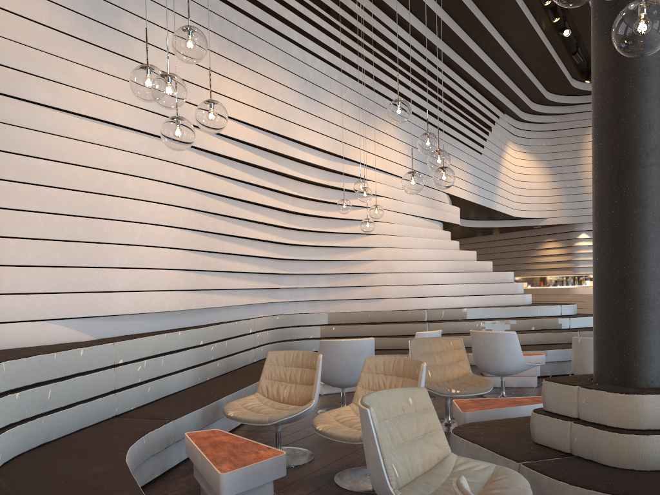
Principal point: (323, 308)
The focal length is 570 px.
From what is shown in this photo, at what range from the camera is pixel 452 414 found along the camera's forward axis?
18.0ft

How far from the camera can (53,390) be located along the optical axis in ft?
11.1

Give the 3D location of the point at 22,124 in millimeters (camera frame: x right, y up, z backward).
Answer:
(-1957, 1201, -3692)

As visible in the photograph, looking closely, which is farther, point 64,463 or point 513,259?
point 513,259

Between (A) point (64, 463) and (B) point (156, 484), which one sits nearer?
(A) point (64, 463)

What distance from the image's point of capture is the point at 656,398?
269 centimetres

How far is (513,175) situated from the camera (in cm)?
1383

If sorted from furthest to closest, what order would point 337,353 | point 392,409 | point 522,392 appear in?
point 522,392 → point 337,353 → point 392,409

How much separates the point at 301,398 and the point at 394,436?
1.74 meters

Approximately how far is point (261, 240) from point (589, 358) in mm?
3618

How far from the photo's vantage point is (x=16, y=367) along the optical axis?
3.08 metres

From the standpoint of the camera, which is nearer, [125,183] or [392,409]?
[392,409]

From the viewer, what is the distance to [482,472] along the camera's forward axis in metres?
2.60

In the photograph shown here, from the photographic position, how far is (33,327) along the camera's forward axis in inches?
148

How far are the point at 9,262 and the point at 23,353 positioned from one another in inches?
26.9

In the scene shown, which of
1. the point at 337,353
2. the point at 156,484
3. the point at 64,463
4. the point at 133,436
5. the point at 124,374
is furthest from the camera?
the point at 337,353

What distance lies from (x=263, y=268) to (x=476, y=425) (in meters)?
3.64

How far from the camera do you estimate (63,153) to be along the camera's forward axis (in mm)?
3926

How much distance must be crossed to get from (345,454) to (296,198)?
11.6ft

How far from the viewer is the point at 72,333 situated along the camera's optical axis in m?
4.02

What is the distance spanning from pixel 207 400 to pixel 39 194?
1.94 metres

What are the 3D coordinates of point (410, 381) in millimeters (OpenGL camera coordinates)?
(580, -479, -3766)

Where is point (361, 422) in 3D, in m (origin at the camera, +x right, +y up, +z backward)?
(0.16, -0.48, -2.41)
